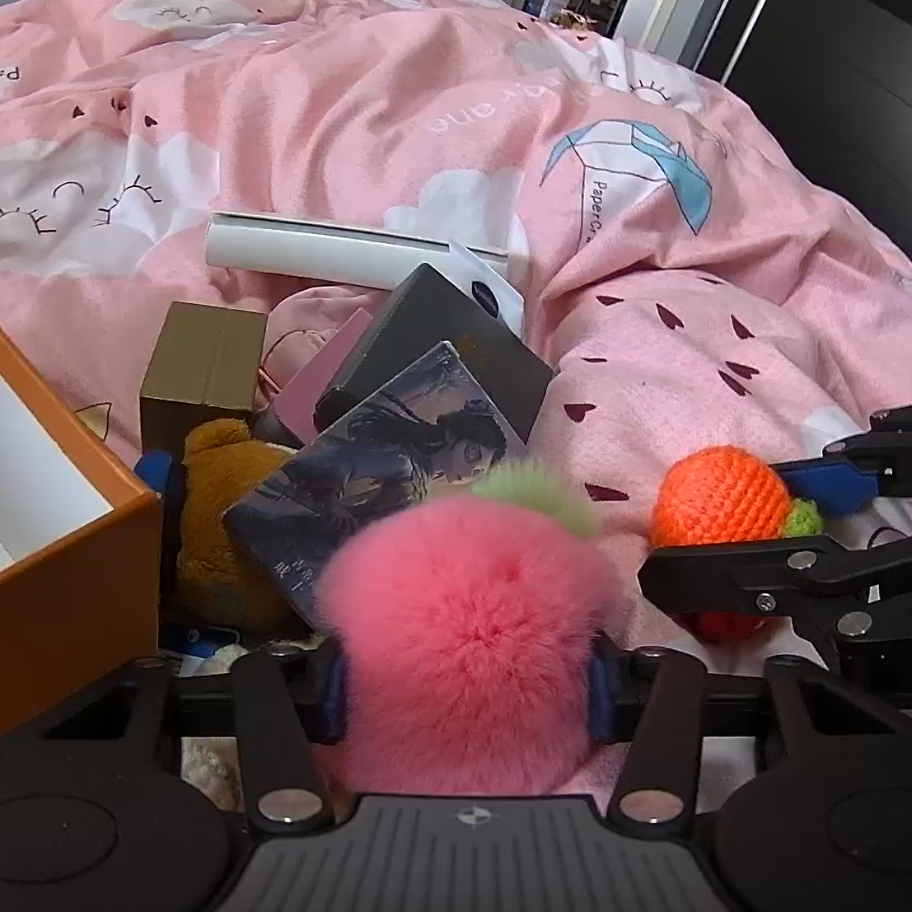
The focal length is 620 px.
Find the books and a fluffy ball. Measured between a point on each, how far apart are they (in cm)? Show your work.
Books: at (386, 448), depth ≈ 17.9 cm
Fluffy ball: at (465, 631), depth ≈ 10.7 cm
Gap across the image ≈ 4.3 cm
Depth gap = 17.9 - 10.7 = 7.2 cm
Distance = √(gap across the image² + depth gap²) = √(4.3² + 7.2²) = 8.4 cm
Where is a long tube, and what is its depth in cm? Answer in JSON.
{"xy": [353, 252], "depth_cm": 28.6}
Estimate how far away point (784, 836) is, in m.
0.050
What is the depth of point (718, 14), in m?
1.492
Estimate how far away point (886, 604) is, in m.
0.096
